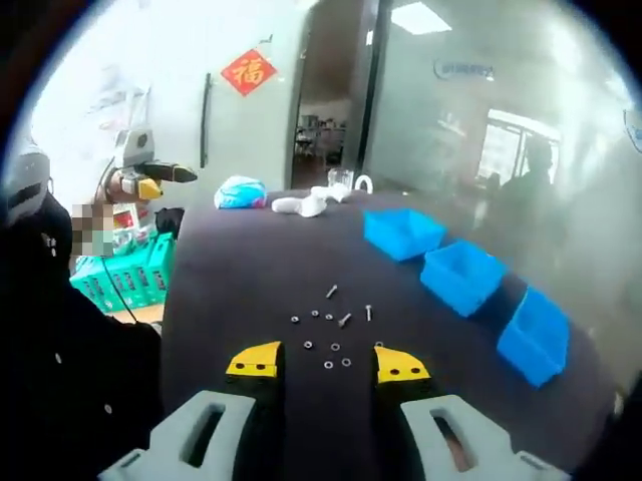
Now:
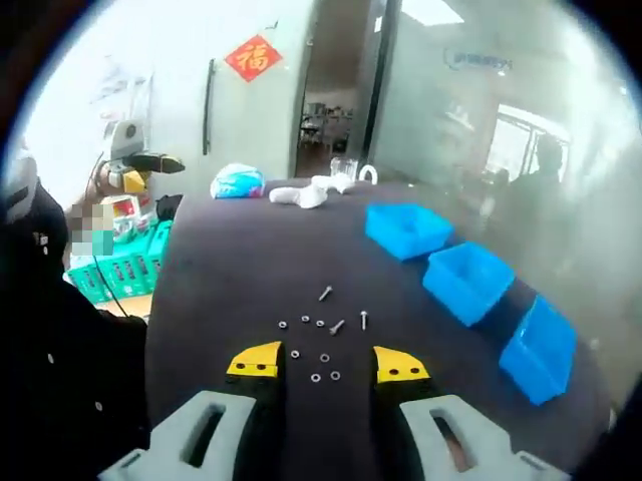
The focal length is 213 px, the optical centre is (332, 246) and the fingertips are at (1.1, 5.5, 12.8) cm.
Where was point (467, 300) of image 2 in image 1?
[463, 292]
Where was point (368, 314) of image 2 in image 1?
[372, 308]
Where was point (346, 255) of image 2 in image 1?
[347, 257]
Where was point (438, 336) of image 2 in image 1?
[437, 326]
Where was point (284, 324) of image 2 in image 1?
[296, 318]
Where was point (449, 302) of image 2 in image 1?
[445, 295]
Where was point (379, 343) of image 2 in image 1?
[381, 339]
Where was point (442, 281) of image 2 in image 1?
[438, 276]
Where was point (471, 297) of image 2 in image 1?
[466, 289]
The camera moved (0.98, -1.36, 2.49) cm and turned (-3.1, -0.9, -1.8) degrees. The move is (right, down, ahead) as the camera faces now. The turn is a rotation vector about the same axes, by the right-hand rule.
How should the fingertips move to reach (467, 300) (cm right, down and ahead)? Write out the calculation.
Match in image 1: (463, 292)
Lens distortion: too large to triangulate
Estimated depth: about 23.7 cm
Right of the camera: about 18.1 cm
Down from the camera: about 7.2 cm
From the fingertips = (right, down, depth) - fingertips = (18.1, 7.2, 23.7) - (1.1, 5.5, 12.8) = (17.0, 1.7, 10.9) cm
If I closed now, would that point be between the fingertips? no
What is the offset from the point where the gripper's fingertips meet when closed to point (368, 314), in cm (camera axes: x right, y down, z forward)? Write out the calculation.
Match in image 1: (372, 308)
Lens distortion: small
Without the rotation = (372, 308) rotated by (3.1, 0.9, 1.8) degrees = (373, 297)
Shift in y = 297 - 314 = -17 px
Pixels from centre = 297 - 246 = 51 px
Depth = (focal length * move down - pixels from centre * move ahead) / shift = (213 * (-1.36) - 51 * 2.49) / (-17) = (-289.68 - 126.99) / (-17) = -416.67 / (-17) = 24.5 cm
Right of the camera: about 4.3 cm
Down from the camera: about 8.2 cm
From the fingertips = (right, down, depth) - fingertips = (4.3, 8.2, 24.5) - (1.1, 5.5, 12.8) = (3.2, 2.7, 11.7) cm
If I closed now, would that point be between the fingertips? no
